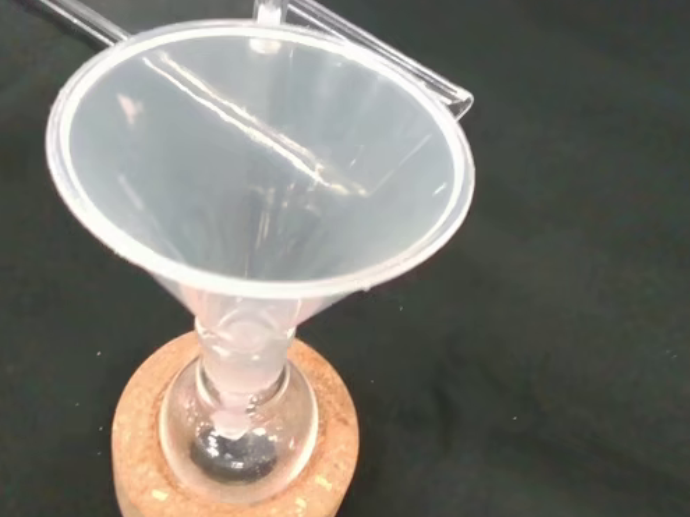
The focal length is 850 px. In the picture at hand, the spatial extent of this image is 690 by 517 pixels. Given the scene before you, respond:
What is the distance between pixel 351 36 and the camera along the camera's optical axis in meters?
0.45

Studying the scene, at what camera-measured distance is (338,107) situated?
0.22m

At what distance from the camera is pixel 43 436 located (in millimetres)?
291

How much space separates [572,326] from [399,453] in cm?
9.9

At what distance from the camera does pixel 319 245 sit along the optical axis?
225mm

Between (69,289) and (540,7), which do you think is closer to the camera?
(69,289)

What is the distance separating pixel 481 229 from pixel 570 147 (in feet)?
0.26

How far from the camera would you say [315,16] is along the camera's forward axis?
17.80 inches

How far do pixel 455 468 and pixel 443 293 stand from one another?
7.8cm

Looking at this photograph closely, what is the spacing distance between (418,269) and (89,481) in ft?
0.51

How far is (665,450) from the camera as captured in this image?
0.33m

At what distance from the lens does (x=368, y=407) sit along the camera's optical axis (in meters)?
0.32

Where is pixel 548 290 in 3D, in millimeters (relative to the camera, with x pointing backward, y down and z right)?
(-369, 14, 88)

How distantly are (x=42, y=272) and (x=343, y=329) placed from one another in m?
0.12

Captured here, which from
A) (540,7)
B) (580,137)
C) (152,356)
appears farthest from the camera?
(540,7)

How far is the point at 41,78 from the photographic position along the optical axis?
0.39 metres

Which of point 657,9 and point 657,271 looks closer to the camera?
point 657,271

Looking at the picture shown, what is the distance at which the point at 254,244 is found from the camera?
0.764 feet

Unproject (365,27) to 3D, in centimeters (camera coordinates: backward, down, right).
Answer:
(-45.8, -12.5, 1.1)

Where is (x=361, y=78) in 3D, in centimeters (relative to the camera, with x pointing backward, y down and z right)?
(-21.4, -4.5, 0.4)

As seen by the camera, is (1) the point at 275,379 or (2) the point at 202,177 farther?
(1) the point at 275,379

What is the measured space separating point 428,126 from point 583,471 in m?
0.17

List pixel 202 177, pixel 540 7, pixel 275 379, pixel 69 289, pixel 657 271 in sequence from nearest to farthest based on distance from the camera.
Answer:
1. pixel 202 177
2. pixel 275 379
3. pixel 69 289
4. pixel 657 271
5. pixel 540 7
